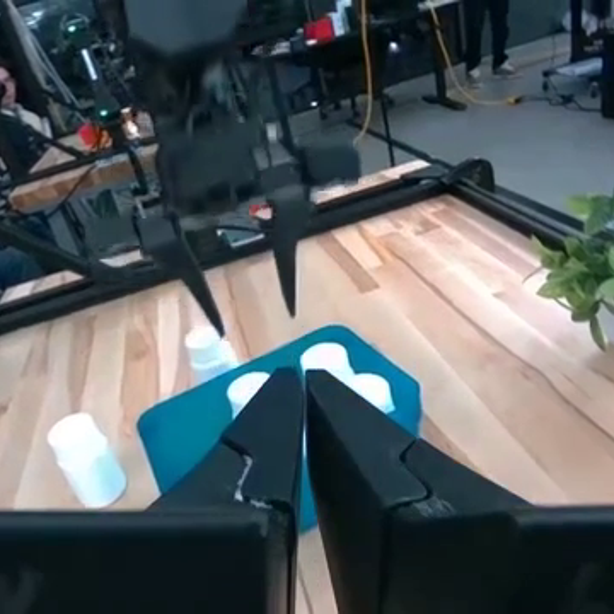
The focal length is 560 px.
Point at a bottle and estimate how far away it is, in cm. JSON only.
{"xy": [86, 459], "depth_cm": 42.7}
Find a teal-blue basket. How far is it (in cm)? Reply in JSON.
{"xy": [181, 427], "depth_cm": 44.2}
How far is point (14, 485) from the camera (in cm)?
50.1
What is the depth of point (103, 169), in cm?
172.3
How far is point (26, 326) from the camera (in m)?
0.804
